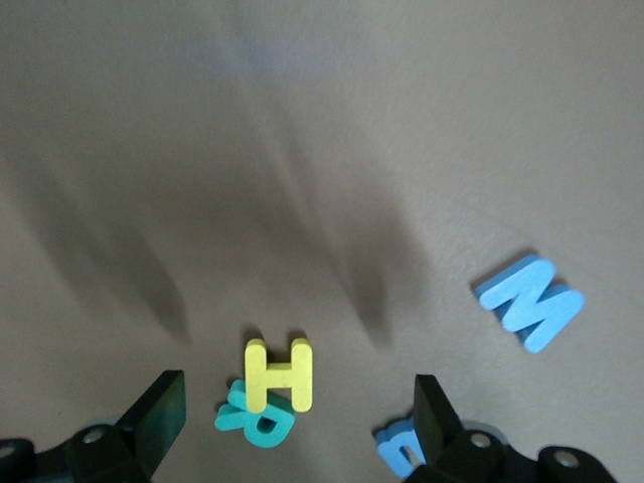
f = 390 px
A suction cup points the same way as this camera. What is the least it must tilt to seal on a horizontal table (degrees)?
16

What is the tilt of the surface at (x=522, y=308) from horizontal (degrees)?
1

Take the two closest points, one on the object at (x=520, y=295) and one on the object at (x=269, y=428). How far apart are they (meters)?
0.099

